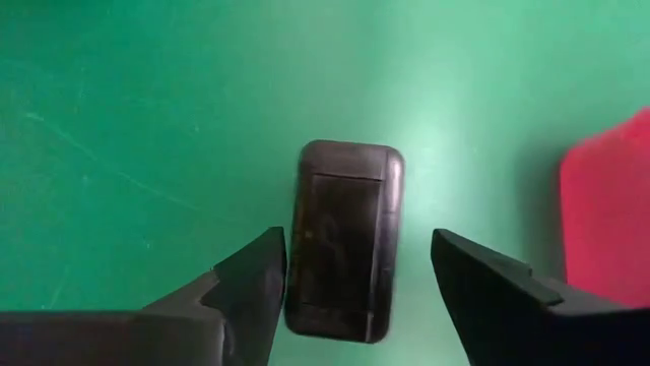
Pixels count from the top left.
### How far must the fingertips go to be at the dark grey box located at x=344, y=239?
1.7 centimeters from the fingertips.

